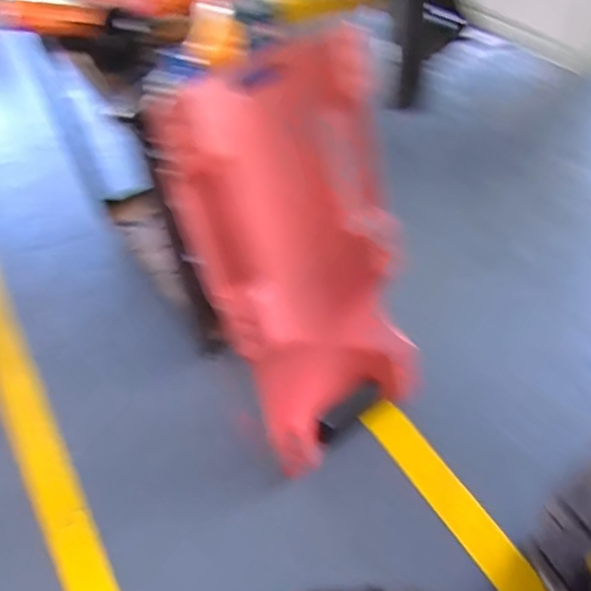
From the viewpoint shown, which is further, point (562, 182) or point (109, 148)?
point (562, 182)

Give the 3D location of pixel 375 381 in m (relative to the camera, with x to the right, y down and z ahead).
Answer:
(0.203, 0.216, 1.475)

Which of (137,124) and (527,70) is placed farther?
(527,70)

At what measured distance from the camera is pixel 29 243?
202.3 cm

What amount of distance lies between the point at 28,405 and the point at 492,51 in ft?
6.730

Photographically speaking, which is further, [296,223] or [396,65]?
[396,65]

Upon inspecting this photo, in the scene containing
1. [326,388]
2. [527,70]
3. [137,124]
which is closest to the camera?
[137,124]

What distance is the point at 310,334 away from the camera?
1.296 meters

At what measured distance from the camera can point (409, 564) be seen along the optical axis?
1451 millimetres

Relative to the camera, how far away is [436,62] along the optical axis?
226.5 centimetres

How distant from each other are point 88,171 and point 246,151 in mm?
1197

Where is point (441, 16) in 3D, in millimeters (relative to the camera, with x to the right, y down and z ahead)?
(527, -1010, 2108)

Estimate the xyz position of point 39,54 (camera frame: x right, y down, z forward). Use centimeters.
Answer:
(-85.0, -79.9, 193.5)

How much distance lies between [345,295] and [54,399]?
1.004 metres

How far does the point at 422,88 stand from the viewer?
230.2 centimetres

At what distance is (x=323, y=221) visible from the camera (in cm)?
122.7

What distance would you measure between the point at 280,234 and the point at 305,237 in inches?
2.36

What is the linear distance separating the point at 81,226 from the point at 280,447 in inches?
45.37

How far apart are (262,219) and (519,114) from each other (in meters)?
1.663

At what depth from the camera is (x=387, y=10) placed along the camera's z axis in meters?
2.180

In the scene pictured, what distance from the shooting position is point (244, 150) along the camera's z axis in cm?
108.1

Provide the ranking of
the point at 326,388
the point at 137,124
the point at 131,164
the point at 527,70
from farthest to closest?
the point at 527,70, the point at 131,164, the point at 326,388, the point at 137,124

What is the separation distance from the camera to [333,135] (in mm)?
1177
